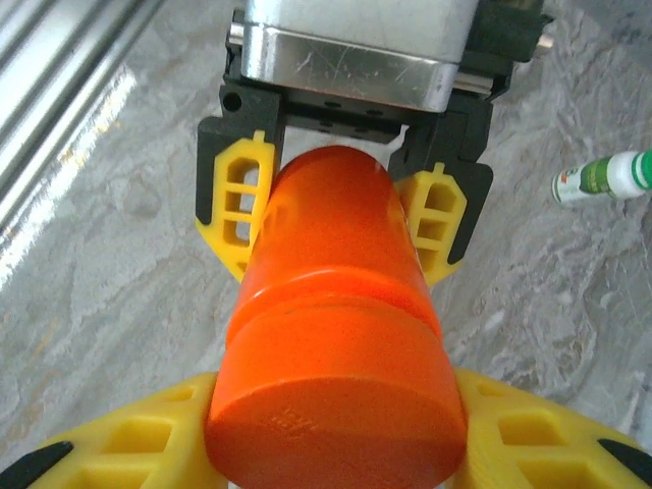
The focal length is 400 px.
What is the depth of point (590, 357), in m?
0.490
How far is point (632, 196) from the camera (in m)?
0.419
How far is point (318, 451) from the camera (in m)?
0.068
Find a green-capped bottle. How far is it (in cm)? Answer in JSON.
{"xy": [621, 175], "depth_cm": 40.8}
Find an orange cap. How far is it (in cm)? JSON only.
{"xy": [336, 394], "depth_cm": 6.2}
